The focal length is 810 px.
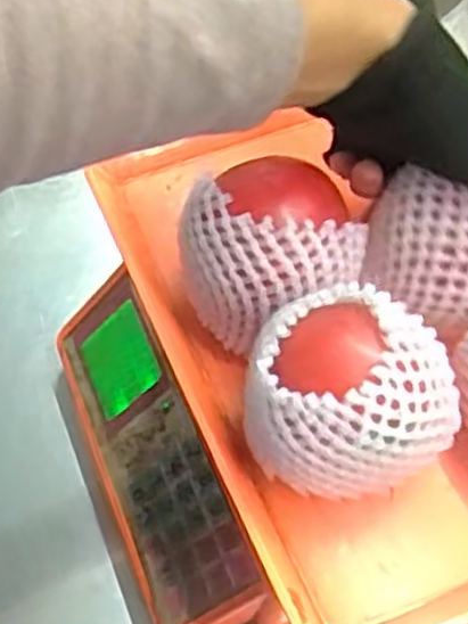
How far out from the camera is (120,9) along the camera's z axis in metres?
0.267

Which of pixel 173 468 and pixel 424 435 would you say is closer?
pixel 424 435

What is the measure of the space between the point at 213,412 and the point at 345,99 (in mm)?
152

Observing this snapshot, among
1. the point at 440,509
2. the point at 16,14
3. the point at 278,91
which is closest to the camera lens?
the point at 16,14

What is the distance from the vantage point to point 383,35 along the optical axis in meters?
0.318

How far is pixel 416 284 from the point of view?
38.2cm

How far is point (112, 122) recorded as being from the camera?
0.283 meters

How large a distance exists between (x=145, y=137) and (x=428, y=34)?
11.2cm

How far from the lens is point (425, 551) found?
0.358 m

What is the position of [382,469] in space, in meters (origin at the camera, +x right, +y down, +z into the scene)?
(0.059, 0.063, 0.325)

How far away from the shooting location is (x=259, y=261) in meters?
0.359

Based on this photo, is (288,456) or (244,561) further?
(244,561)

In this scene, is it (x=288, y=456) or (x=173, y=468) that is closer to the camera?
(x=288, y=456)

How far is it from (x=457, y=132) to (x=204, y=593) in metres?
0.246

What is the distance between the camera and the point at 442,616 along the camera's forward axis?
337mm

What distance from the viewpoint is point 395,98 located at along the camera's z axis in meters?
0.337

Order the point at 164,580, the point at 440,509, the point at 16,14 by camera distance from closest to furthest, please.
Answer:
the point at 16,14 < the point at 440,509 < the point at 164,580

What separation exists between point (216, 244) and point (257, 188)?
3.6 cm

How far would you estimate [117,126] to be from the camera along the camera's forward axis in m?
0.287

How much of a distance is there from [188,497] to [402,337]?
16.0 cm

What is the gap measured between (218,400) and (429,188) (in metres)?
0.136

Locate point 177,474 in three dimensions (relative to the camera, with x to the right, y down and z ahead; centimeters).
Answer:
(-3.0, 8.7, 42.5)

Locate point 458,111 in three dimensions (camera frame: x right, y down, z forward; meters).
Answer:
(0.088, -0.078, 0.337)
